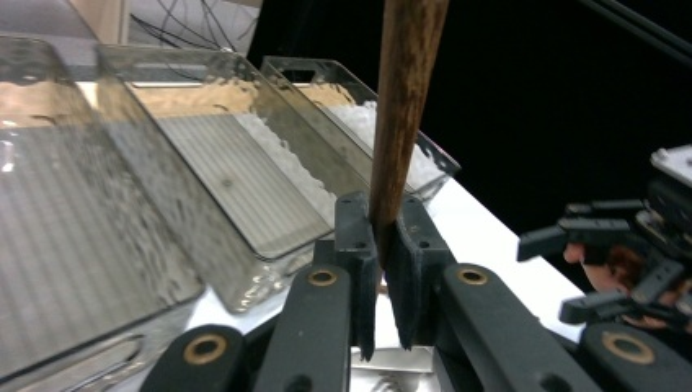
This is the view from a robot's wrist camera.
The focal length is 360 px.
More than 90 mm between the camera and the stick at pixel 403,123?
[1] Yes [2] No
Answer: [2]
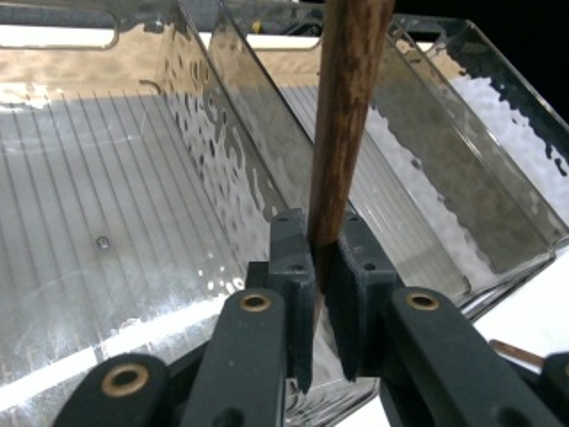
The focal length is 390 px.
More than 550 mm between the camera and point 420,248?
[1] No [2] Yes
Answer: [1]
